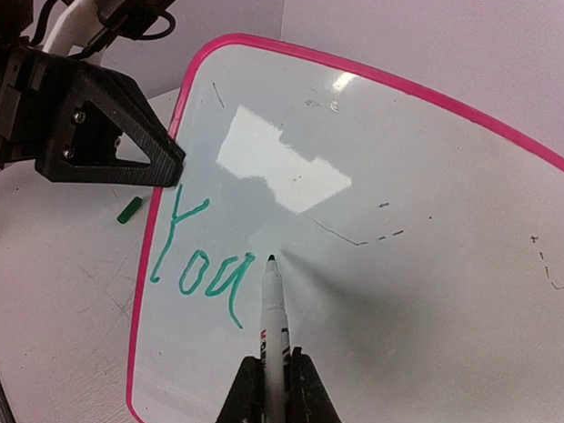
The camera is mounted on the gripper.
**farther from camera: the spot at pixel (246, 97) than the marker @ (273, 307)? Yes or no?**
Yes.

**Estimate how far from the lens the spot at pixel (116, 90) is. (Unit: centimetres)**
14.1

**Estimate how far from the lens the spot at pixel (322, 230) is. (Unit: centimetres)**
13.8

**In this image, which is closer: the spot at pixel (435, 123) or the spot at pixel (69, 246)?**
spot at pixel (435, 123)

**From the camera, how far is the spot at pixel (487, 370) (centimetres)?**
12.5

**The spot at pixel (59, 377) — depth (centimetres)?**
23.8

